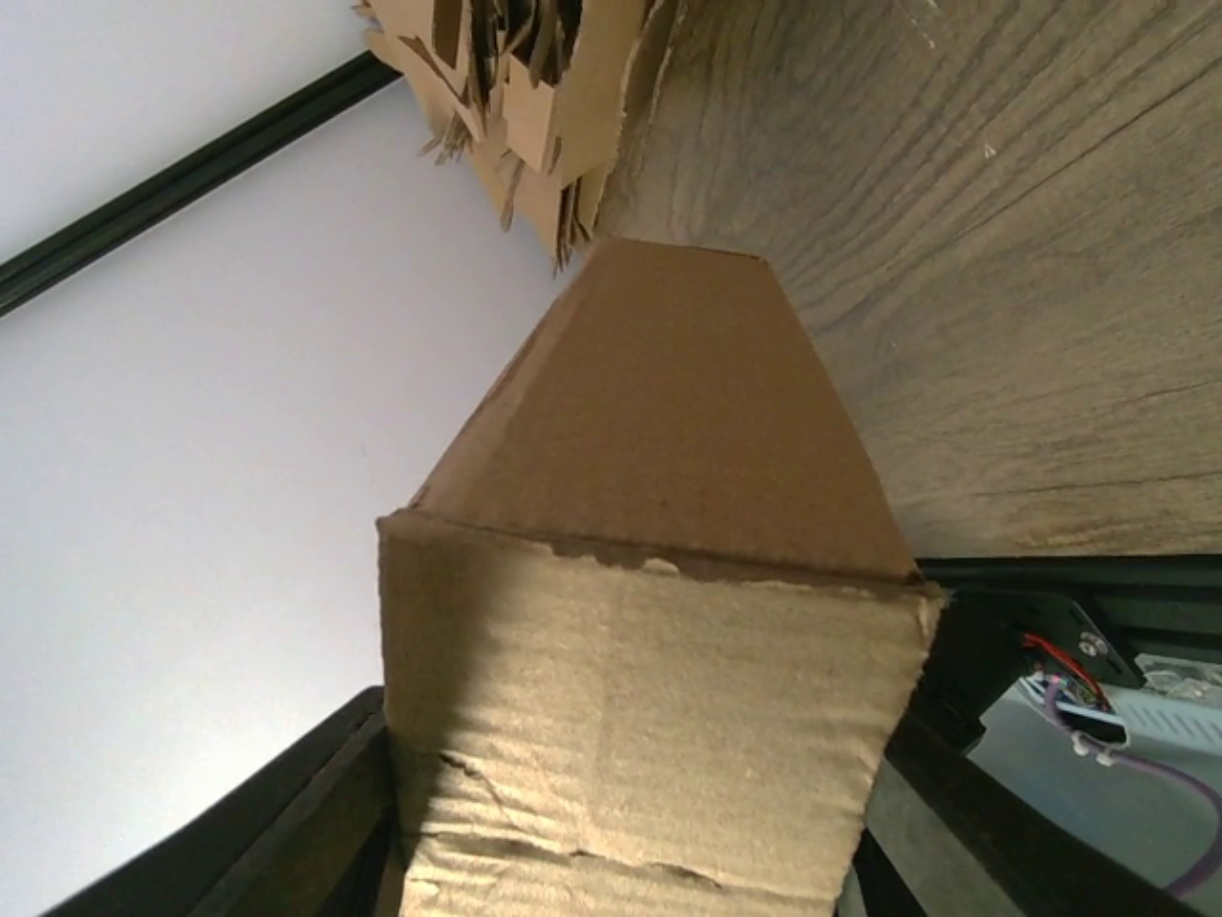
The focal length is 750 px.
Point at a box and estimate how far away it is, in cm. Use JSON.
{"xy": [659, 612], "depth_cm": 6.5}
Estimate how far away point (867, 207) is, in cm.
37.2
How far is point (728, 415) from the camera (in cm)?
9.2
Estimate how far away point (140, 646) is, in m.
0.739
